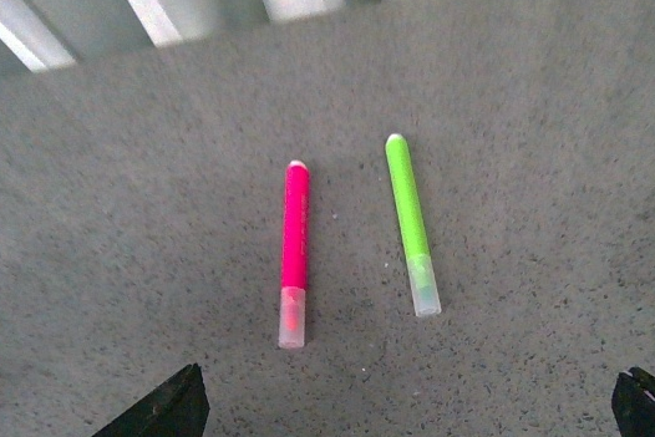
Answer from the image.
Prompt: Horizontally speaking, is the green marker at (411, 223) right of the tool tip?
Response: yep

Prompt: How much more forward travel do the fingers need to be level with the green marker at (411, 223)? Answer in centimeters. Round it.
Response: Estimated 21 cm.

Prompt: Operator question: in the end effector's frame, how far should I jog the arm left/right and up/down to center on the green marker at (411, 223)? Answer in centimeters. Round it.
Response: Move the gripper 2 cm to the right and 6 cm down.

